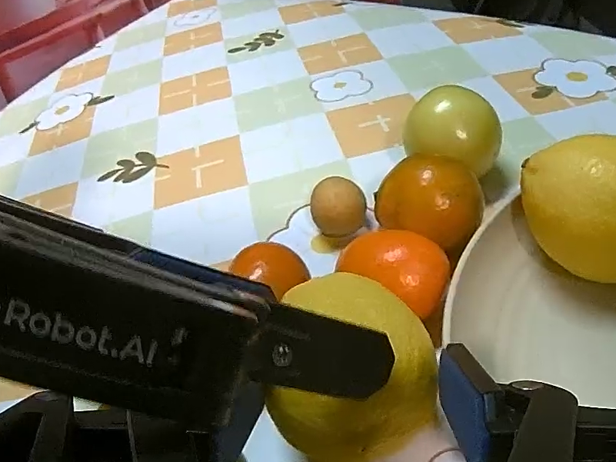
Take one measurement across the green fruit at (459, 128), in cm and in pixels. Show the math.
Actual size ≈ 4.4 cm
Opposite edges: (410, 112), (500, 142)
Size in pixels = √((500 − 410)² + (142 − 112)²) = 95 px
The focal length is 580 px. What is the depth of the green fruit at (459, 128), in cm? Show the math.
Distance = focal length × actual size / size in pixels = 580 × 4.4 / 95 = 26.9 cm
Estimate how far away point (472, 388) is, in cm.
10.8
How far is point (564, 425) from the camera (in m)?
0.083
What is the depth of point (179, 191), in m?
0.309
